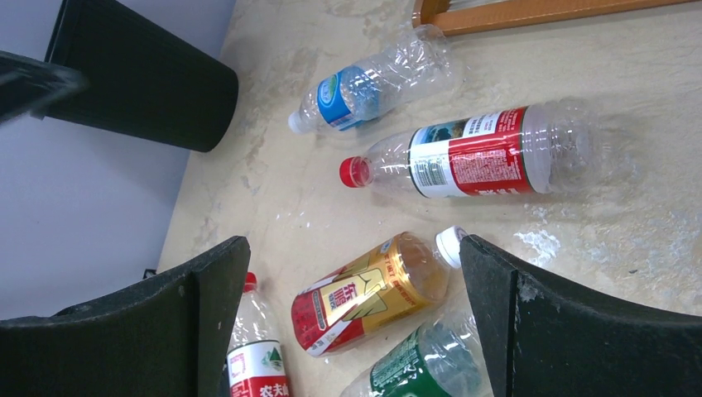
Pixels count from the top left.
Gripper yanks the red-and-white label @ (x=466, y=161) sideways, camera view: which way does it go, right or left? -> left
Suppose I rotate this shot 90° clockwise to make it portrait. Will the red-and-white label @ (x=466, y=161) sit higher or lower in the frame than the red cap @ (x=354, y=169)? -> lower
